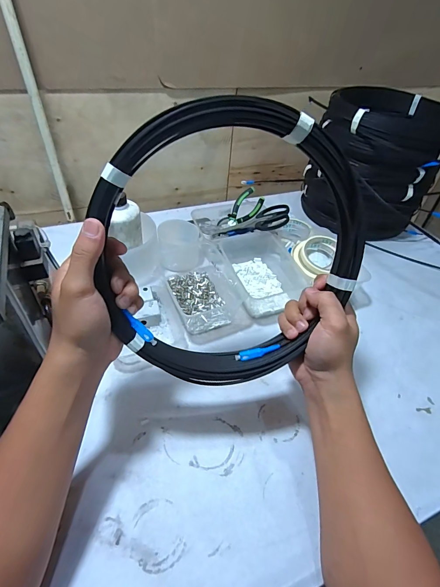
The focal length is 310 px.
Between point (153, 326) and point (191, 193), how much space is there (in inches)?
21.47

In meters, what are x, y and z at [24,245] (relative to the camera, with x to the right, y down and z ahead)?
(-0.250, -0.062, 0.397)

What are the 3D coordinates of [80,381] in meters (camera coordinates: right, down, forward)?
(-0.125, 0.079, 0.278)

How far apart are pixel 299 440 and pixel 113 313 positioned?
299mm

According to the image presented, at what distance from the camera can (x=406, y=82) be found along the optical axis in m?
0.943

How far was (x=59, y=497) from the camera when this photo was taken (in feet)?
0.917

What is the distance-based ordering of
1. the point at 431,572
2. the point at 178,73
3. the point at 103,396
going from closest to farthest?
1. the point at 431,572
2. the point at 103,396
3. the point at 178,73

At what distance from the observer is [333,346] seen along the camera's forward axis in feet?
1.033

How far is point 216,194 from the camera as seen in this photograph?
3.199ft

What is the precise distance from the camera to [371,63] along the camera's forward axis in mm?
860

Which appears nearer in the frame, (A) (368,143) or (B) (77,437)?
(B) (77,437)

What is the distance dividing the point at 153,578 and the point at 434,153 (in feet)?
2.610

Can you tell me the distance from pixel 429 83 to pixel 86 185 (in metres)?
1.082

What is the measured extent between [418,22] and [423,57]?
4.17 inches

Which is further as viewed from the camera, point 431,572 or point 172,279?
point 172,279

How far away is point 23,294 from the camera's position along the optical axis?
408mm

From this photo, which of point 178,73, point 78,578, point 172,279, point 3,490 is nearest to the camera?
point 3,490

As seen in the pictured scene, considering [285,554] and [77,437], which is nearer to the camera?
[77,437]

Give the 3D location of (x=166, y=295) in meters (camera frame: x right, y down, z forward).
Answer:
(-0.101, 0.004, 0.584)

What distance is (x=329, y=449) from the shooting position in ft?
1.070

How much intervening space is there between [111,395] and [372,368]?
1.339ft

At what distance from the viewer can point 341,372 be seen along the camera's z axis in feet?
1.075

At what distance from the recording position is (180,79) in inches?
27.92
